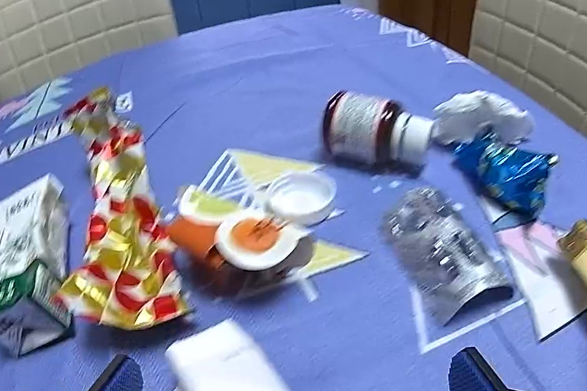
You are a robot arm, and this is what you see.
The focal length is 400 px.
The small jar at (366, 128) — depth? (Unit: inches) 9.4
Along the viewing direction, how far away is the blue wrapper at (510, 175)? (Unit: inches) 8.4
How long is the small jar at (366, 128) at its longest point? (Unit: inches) 2.7
